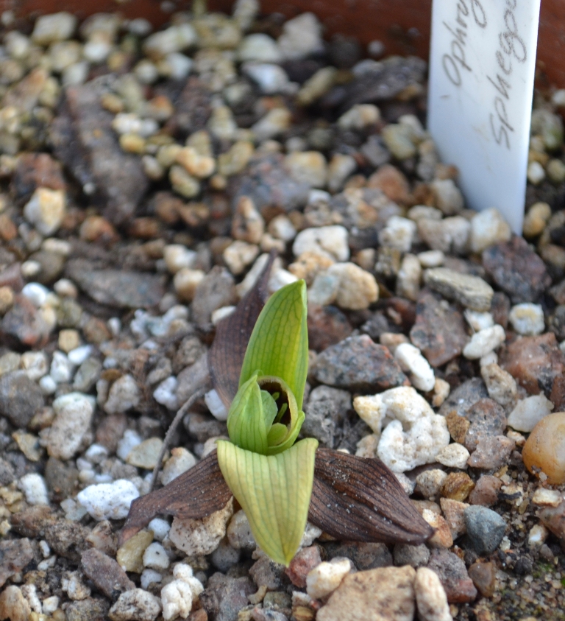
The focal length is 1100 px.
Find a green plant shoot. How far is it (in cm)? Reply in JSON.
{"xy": [273, 429], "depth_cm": 16.3}
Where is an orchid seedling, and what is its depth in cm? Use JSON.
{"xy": [276, 448], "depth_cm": 16.2}
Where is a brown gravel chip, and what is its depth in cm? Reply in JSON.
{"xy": [97, 153], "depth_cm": 20.6}
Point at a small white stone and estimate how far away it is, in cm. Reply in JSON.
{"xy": [413, 443], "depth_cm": 16.9}
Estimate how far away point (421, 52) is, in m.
0.223
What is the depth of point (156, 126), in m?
0.216
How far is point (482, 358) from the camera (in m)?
0.185
